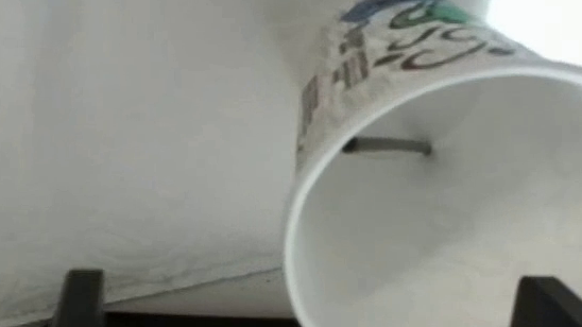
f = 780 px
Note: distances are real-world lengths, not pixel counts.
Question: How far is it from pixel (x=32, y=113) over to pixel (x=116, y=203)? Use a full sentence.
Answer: As the crow flies, pixel (x=32, y=113) to pixel (x=116, y=203) is 47 mm.

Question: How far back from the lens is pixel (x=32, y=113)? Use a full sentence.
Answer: In this image, the depth of pixel (x=32, y=113) is roughly 275 mm.

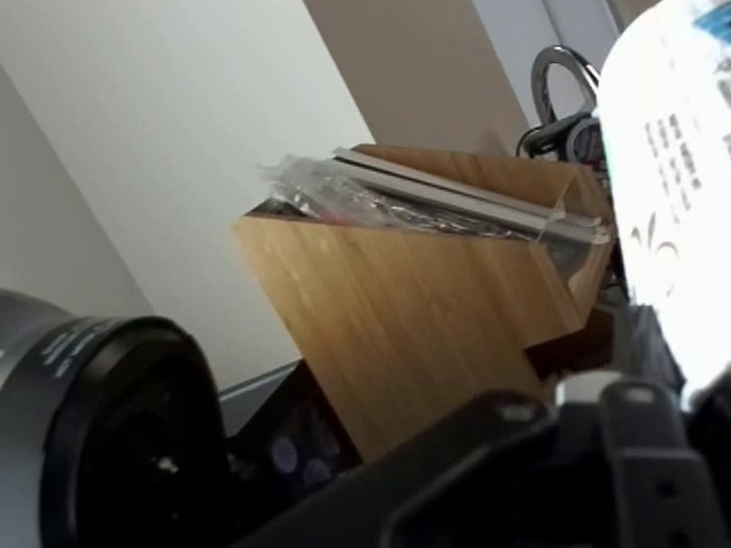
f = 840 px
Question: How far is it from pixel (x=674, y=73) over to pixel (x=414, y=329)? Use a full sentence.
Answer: As the crow flies, pixel (x=674, y=73) to pixel (x=414, y=329) is 331 mm.

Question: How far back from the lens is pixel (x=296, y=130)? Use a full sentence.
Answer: In this image, the depth of pixel (x=296, y=130) is roughly 1032 mm.

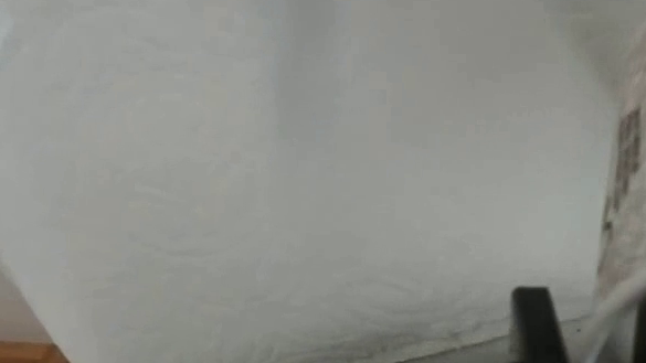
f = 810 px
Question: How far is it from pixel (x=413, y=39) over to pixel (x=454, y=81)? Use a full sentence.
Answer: As the crow flies, pixel (x=413, y=39) to pixel (x=454, y=81) is 16 mm.

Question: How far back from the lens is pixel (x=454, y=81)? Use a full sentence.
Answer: In this image, the depth of pixel (x=454, y=81) is roughly 223 mm.

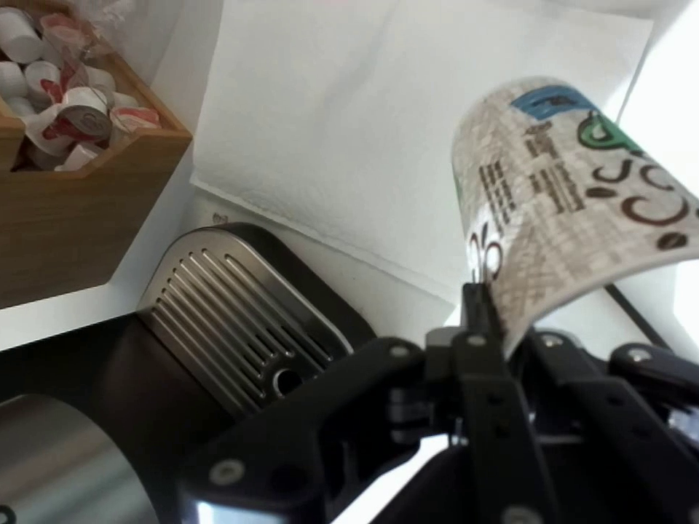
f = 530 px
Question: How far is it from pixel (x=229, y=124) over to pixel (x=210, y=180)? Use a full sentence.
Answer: As the crow flies, pixel (x=229, y=124) to pixel (x=210, y=180) is 47 mm.

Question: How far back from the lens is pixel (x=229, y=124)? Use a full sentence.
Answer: In this image, the depth of pixel (x=229, y=124) is roughly 407 mm.

